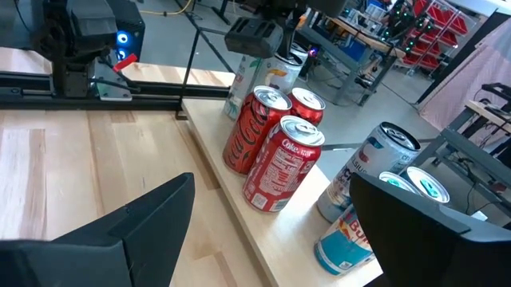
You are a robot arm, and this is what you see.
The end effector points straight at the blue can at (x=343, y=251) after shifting 91 mm to the right and 164 mm down.
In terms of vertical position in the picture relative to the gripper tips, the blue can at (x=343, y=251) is further down.
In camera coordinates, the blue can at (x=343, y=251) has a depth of 292 mm.
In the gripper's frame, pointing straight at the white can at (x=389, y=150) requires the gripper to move down.
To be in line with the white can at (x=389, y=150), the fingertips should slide 147 mm to the right.
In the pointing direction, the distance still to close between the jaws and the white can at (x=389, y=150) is 182 mm.
